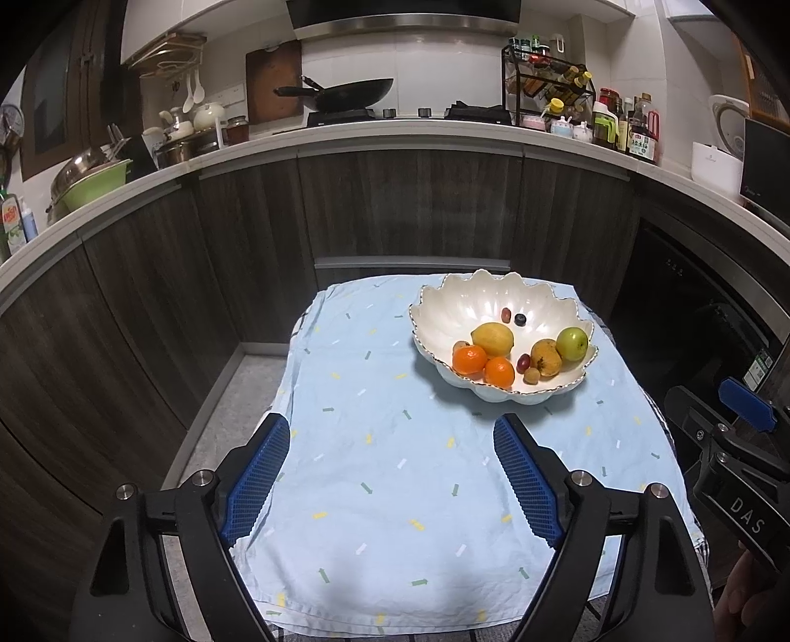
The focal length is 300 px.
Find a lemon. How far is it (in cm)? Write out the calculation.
Pixel: (494, 337)
Endpoints: (479, 325), (510, 352)
Span in pixels = √((510 − 479)² + (352 − 325)²) = 41 px
Real span ≈ 5.7 cm
Depth = focal length × real span ÷ span in pixels = 300 × 5.7 ÷ 41 = 41.7 cm
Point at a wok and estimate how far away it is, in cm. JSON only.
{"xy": [360, 94], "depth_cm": 72.1}
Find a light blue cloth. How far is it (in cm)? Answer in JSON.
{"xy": [390, 525], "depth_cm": 25.7}
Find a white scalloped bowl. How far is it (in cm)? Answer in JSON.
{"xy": [445, 315], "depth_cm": 49.2}
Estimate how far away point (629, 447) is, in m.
0.29
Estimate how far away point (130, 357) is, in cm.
54.8
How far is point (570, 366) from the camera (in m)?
0.38
